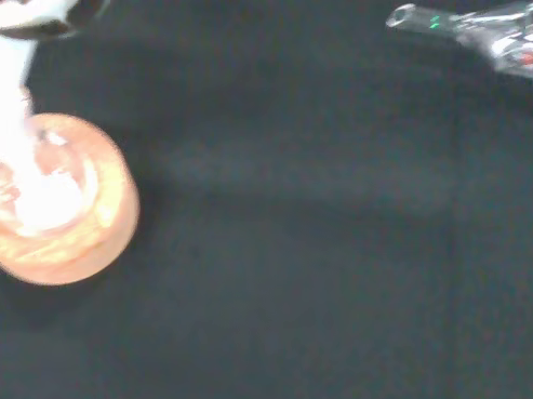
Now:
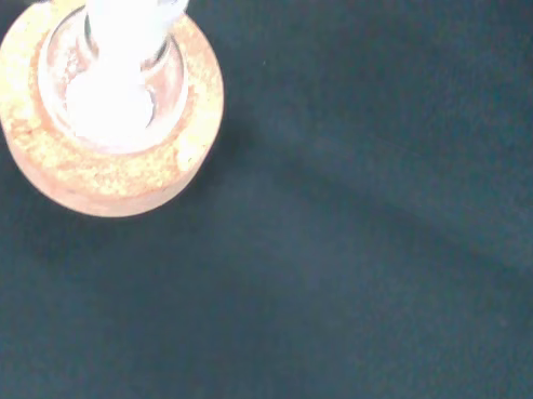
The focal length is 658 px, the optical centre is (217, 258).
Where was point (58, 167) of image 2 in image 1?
[18, 254]
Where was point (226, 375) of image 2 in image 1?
[198, 373]
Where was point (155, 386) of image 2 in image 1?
[143, 397]
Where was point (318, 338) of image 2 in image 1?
[267, 323]
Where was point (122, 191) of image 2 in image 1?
[67, 257]
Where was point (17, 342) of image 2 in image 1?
[32, 393]
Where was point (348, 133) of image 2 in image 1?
[248, 156]
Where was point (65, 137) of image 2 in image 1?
[17, 234]
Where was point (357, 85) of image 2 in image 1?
[245, 118]
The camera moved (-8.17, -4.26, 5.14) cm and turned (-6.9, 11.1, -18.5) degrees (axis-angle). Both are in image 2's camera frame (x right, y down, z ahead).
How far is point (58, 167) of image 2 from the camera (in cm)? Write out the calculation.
In image 1: (18, 254)
Lens distortion: small
Without the rotation = (18, 254) rotated by (6.9, -11.1, 18.5) degrees = (-107, 81)
Disparity in x = -107 - 58 = -165 px
Pixels from centre = -107 - 217 = -324 px
Depth = (focal length · move right - pixels from centre · move ahead) / disparity = (658 · (-8.17) - (-324) · 5.14) / (-165) = (-5375.86 - (-1665.36)) / (-165) = -3710.5 / (-165) = 22.5 cm
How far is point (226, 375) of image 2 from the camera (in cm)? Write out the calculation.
In image 1: (198, 373)
Lens distortion: small
Without the rotation = (198, 373) rotated by (6.9, -11.1, 18.5) degrees = (47, 263)
Disparity in x = 47 - 226 = -179 px
Pixels from centre = 47 - 217 = -170 px
Depth = (focal length · move right - pixels from centre · move ahead) / disparity = (658 · (-8.17) - (-170) · 5.14) / (-179) = (-5375.86 - (-873.8)) / (-179) = -4502.06 / (-179) = 25.2 cm
